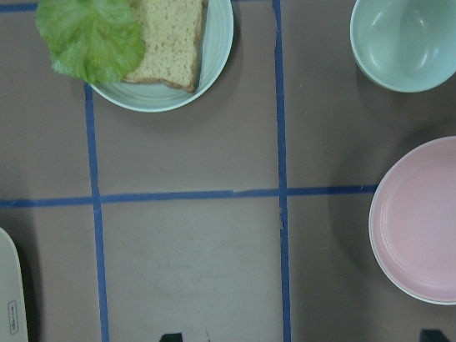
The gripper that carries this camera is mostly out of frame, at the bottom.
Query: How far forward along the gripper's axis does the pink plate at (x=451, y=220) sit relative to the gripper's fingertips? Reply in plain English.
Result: 33.8 centimetres from the fingertips.
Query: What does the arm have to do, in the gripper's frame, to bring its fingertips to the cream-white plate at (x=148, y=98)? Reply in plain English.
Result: Move the gripper 16.6 centimetres to the left, 15.0 centimetres up and 34.2 centimetres forward.
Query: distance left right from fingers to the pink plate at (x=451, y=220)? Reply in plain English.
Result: From here, 21.8 centimetres to the right.
